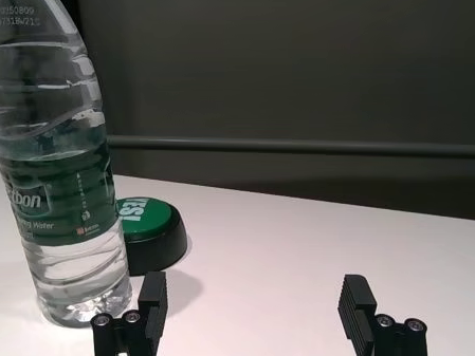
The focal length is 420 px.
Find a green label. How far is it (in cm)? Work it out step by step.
Location: (60, 198)
Endpoints: (12, 204), (113, 190)
Span in pixels = √((113 − 12)² + (204 − 190)²) = 102 px
True span ≈ 5.6 cm
Depth = focal length × true span / span in pixels = 420 × 5.6 / 102 = 23.1 cm
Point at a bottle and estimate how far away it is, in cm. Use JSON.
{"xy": [37, 87], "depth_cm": 20.0}
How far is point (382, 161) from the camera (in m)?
0.85
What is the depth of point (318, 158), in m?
0.88
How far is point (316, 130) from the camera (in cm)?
85.6
